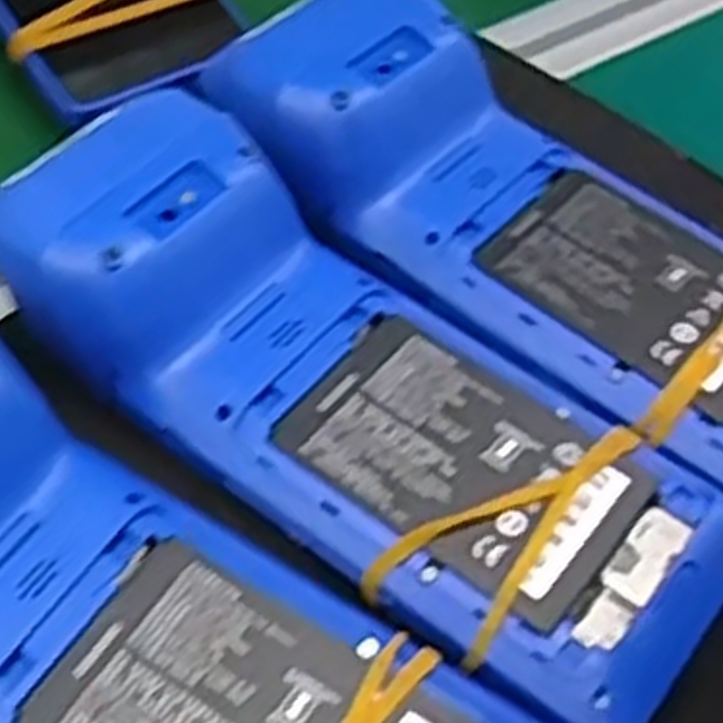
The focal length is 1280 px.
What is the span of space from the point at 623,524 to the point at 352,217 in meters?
0.13

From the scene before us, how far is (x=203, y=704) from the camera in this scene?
29.9cm

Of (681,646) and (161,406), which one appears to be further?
(161,406)

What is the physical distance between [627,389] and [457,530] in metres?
0.07

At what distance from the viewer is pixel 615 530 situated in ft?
1.10

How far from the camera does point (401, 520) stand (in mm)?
332

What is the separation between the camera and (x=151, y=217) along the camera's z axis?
351 millimetres

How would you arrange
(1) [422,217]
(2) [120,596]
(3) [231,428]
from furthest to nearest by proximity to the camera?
(1) [422,217]
(3) [231,428]
(2) [120,596]

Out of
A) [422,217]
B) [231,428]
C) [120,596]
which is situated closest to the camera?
[120,596]

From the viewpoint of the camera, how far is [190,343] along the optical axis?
35.6 centimetres

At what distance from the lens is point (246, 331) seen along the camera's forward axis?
36.1 centimetres

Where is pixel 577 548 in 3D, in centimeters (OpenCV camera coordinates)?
(5.4, 4.7, 32.9)

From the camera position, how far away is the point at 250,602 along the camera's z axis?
315 millimetres

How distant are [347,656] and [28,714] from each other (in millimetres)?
73

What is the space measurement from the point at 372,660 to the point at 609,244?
0.507ft

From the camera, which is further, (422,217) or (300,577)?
(422,217)

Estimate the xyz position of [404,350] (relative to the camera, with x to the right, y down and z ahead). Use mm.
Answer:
(12, -3, 363)

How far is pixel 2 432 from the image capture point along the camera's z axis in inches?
12.50

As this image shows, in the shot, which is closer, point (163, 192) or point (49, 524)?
point (49, 524)

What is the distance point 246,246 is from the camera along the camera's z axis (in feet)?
1.20

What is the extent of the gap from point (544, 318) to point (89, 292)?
130 millimetres

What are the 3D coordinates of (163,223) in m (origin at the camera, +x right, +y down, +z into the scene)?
(-0.055, -0.038, 0.352)

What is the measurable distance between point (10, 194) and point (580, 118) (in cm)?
22.1
